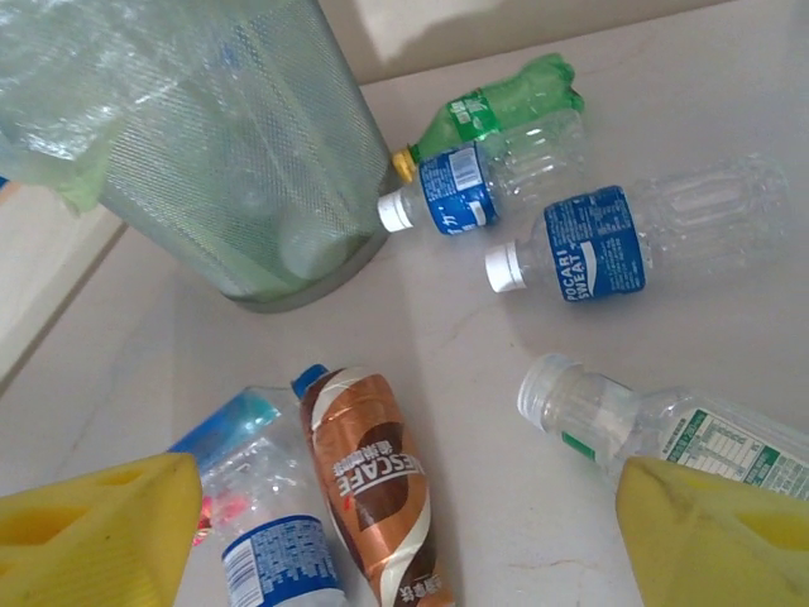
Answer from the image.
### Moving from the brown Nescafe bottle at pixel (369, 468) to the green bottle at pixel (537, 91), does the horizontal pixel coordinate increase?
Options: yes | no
yes

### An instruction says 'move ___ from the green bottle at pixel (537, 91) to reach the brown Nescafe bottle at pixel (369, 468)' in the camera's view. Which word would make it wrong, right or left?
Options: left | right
right

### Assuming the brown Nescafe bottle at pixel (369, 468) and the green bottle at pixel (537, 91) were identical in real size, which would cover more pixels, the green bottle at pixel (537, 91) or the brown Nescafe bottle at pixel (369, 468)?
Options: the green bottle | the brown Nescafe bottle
the brown Nescafe bottle

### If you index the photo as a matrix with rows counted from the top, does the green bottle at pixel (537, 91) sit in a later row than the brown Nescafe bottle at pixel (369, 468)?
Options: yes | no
no

